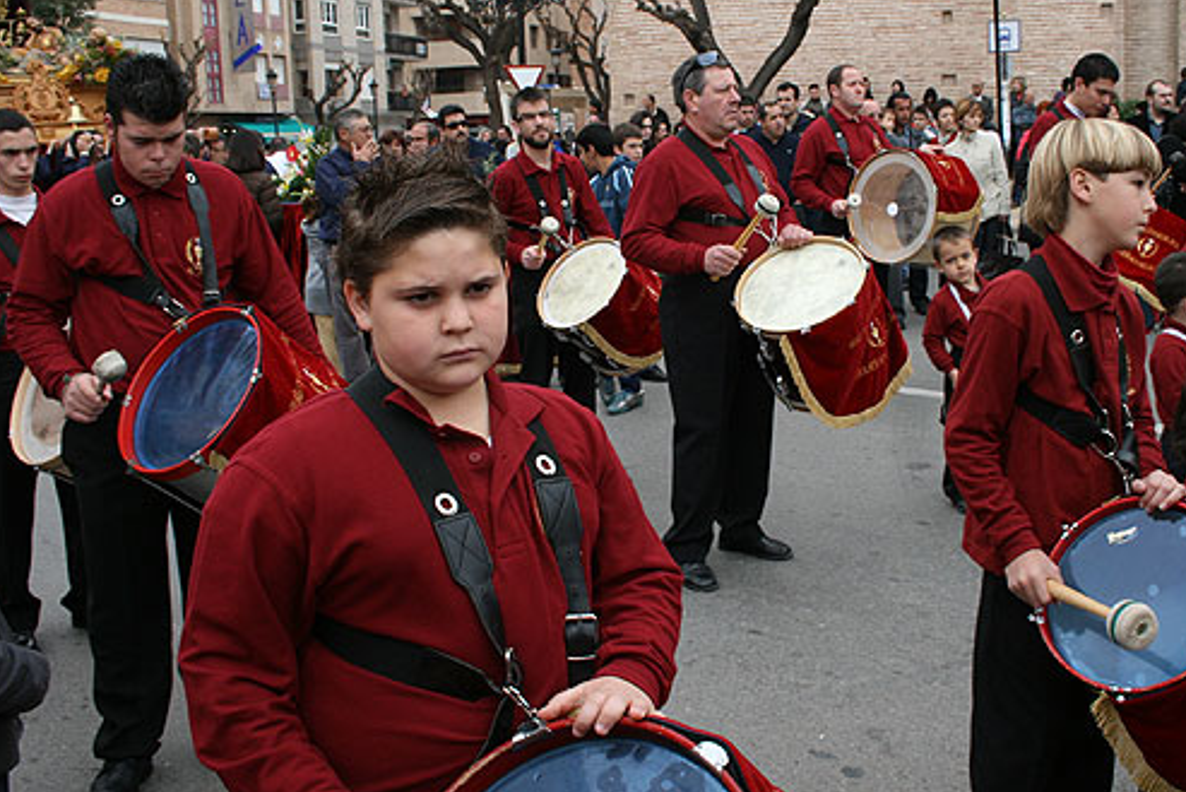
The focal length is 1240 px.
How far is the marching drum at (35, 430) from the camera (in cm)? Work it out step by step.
Opposite edges: (28, 369), (33, 469)
Physical span ≈ 35.6 cm
Span in the image = √((33 − 28)² + (469 − 369)²) = 100 px
Distance from the camera = focal length × physical span / span in the image = 1240 × 35.6 / 100 = 441.4 cm
